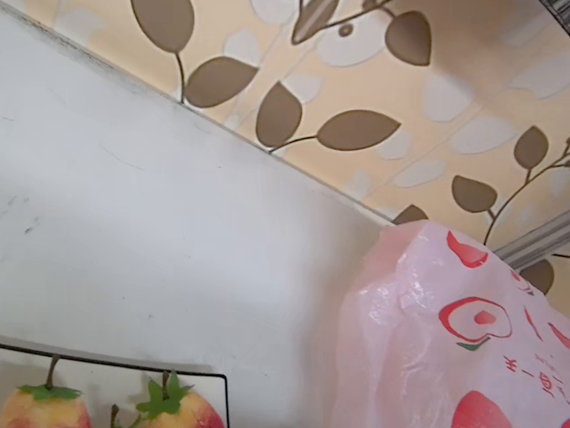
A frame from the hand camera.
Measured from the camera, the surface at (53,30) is 0.523 metres away.
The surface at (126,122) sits 0.497 metres from the camera.
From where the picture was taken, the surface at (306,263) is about 0.588 metres away.
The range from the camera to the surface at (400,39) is 0.625 metres.
